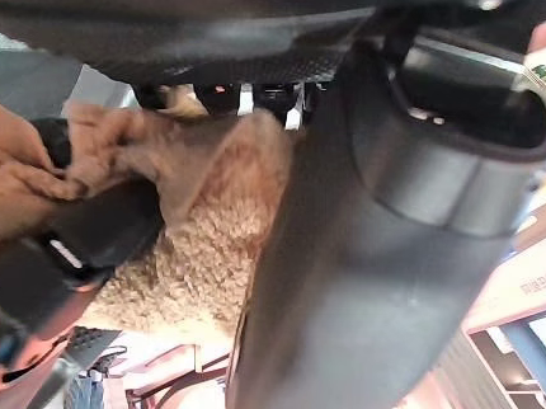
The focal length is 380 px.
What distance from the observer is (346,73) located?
0.212 ft

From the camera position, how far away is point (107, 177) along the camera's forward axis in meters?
0.113

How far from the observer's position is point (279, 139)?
0.342ft

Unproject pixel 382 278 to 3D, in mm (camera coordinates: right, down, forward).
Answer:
(19, 13, 69)

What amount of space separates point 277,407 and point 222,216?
47 mm

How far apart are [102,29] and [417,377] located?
0.288 feet

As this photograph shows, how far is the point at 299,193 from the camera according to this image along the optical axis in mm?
78

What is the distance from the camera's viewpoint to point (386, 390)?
0.281 feet

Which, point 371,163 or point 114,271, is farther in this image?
point 114,271

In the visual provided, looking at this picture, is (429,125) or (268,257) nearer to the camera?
(429,125)

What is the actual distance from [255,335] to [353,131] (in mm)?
55

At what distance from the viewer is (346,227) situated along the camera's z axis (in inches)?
2.64

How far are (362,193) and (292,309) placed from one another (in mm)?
30

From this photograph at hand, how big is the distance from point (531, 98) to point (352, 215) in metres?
0.032

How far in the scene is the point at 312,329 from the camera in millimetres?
79

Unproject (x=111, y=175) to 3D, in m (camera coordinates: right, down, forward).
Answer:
(-0.049, -0.009, 0.112)

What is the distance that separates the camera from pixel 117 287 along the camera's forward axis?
0.380 ft

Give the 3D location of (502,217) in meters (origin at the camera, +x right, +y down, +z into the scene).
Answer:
(0.035, 0.002, 0.063)

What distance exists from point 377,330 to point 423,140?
0.038 m

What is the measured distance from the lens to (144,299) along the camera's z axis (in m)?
0.114

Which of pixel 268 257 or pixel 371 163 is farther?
pixel 268 257
